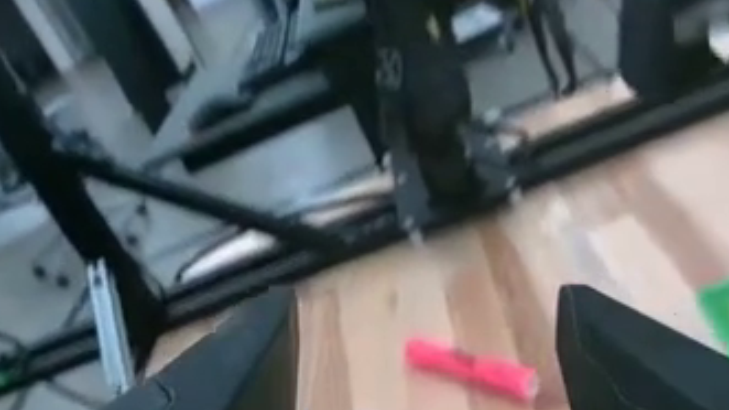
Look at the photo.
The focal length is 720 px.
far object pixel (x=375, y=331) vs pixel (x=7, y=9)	Pixel (x=7, y=9).
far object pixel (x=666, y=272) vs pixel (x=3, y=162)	Pixel (x=3, y=162).
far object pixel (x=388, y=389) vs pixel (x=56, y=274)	Pixel (x=56, y=274).
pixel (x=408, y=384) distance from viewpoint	55 centimeters.
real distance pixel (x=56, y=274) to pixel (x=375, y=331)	291 centimeters.
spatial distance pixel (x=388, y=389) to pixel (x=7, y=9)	442 centimeters.
